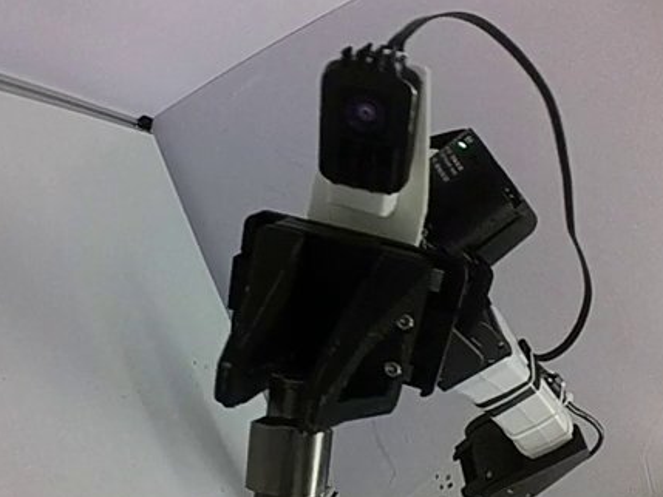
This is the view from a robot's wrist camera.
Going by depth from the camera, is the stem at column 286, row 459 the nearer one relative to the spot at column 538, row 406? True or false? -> true
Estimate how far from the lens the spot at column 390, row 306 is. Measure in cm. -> 19.3 cm
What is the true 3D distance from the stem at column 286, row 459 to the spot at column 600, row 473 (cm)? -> 75.9 cm
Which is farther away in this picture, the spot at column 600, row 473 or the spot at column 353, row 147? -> the spot at column 600, row 473
